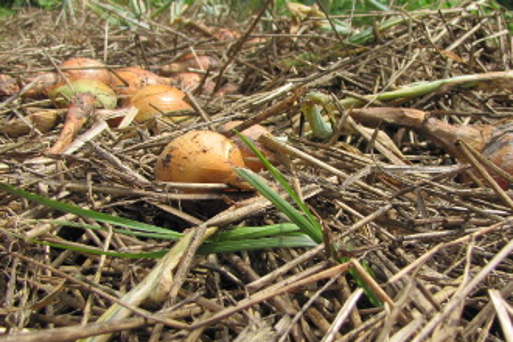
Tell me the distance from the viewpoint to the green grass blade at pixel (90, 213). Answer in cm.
~43.2 cm
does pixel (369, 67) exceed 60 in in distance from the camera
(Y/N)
N
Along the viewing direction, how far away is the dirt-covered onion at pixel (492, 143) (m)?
~0.569 m
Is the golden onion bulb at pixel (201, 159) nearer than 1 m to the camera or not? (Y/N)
Y
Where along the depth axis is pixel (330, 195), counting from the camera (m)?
~0.503 m
